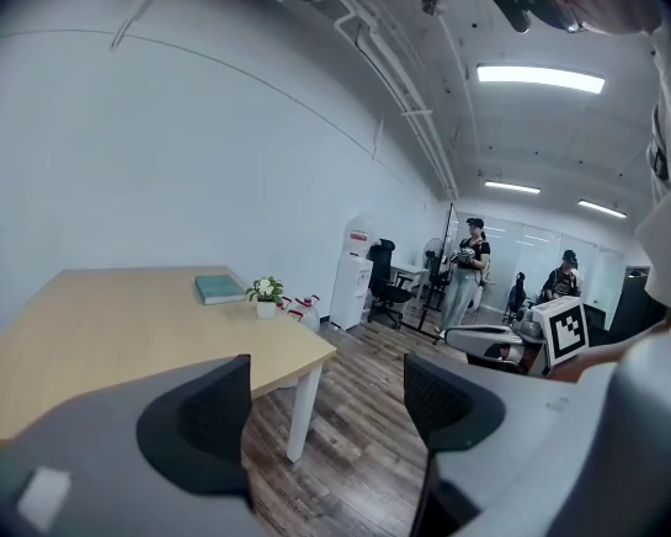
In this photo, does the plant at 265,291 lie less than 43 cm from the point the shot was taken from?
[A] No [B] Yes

A

